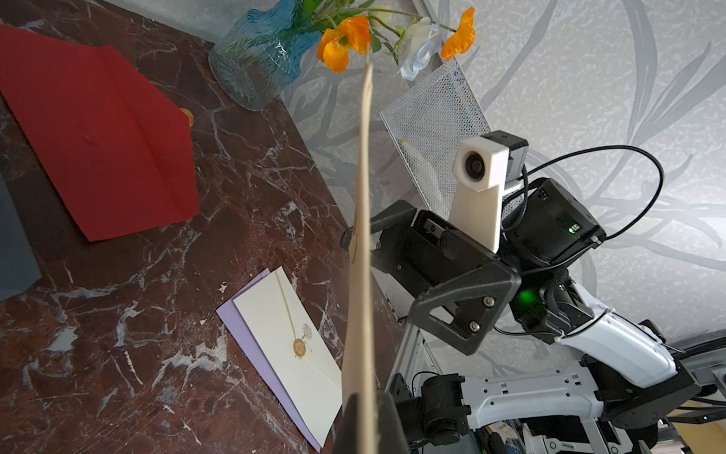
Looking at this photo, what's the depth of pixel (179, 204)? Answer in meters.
0.399 meters
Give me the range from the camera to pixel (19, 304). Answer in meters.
0.244 meters
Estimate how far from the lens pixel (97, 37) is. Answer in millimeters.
402 millimeters
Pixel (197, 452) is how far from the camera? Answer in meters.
0.298 meters
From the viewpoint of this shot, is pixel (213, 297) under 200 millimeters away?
no
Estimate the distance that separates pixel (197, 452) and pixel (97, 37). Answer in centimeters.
47.0 centimeters
